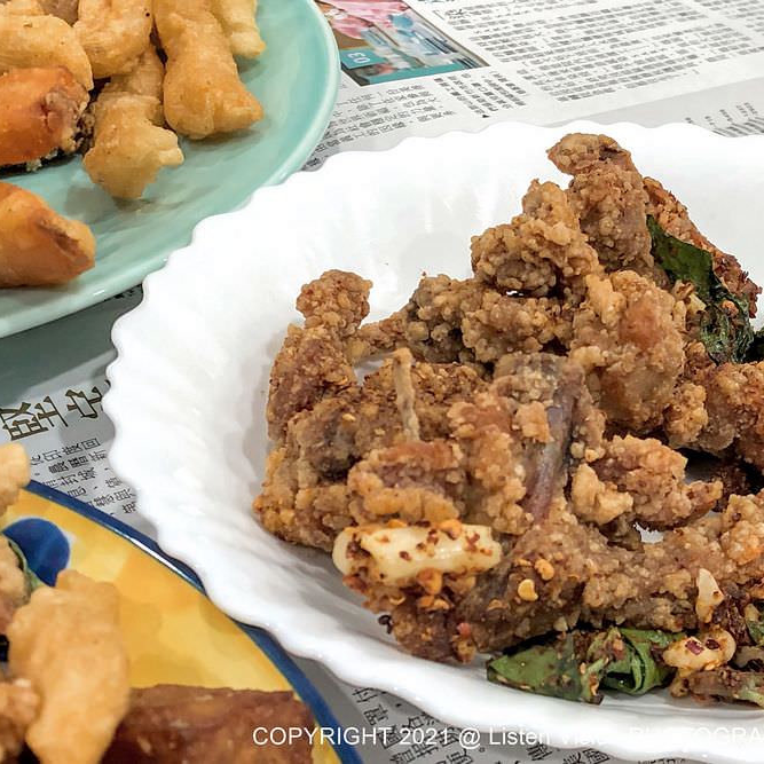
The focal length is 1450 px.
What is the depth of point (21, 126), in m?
0.367
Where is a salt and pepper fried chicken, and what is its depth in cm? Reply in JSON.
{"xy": [587, 443], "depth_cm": 31.8}
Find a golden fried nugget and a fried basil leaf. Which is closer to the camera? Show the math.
Golden fried nugget: at (131, 132), depth ~ 40.6 cm
Fried basil leaf: at (587, 664), depth ~ 29.9 cm
Comparison: 29.9 < 40.6
Answer: fried basil leaf
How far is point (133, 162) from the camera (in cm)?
40.5
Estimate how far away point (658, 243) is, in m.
0.384
